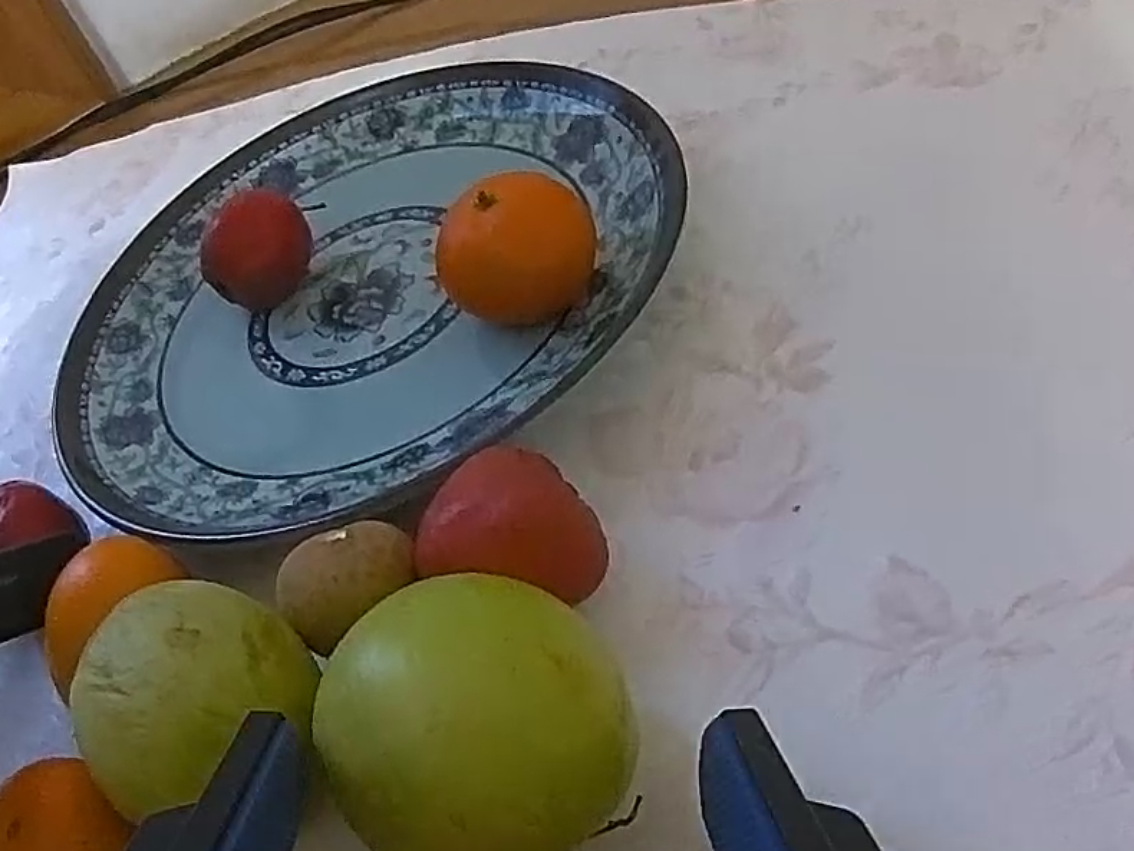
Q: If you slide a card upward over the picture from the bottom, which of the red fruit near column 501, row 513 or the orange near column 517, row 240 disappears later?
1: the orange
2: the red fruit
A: 1
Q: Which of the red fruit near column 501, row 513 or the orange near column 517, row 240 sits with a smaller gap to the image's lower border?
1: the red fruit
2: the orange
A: 1
